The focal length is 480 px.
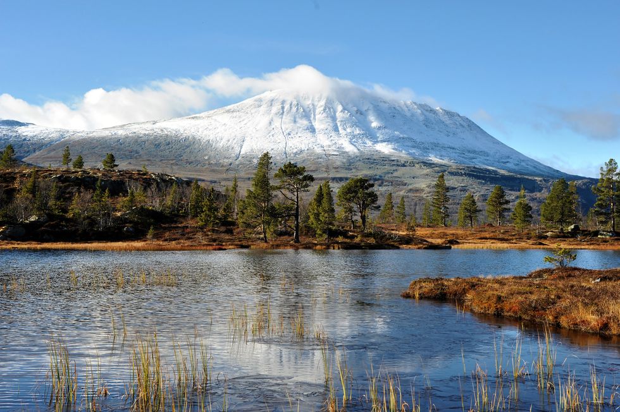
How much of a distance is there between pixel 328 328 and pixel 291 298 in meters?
8.27

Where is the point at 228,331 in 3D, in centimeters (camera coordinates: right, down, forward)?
(-336, 520, 1984)

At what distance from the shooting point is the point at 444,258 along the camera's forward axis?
200 feet

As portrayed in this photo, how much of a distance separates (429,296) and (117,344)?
1887 cm

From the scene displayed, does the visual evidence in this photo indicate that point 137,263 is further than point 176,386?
Yes

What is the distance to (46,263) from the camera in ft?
164

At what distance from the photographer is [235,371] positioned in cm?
1450

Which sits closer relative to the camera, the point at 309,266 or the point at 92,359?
the point at 92,359

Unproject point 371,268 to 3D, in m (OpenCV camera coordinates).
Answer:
(6.22, 6.35, 48.84)

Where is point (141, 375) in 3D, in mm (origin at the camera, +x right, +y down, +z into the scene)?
(-4477, 4511, 12734)

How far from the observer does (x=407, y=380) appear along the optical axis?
13.8 meters

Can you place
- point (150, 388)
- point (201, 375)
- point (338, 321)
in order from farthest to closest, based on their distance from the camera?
point (338, 321) → point (201, 375) → point (150, 388)

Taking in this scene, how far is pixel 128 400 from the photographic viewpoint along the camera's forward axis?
11773 mm

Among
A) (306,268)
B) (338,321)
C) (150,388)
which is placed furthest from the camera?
(306,268)

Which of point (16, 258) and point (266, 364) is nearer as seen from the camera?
point (266, 364)

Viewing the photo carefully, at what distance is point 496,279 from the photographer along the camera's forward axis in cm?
3198

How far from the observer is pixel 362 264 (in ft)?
174

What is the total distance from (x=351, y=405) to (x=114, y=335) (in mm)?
11086

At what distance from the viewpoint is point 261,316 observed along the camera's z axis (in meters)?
23.0

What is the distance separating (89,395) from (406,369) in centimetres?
904

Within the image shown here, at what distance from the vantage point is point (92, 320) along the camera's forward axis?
21.8 m

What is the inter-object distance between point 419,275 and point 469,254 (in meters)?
30.2

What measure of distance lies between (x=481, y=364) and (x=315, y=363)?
539 centimetres
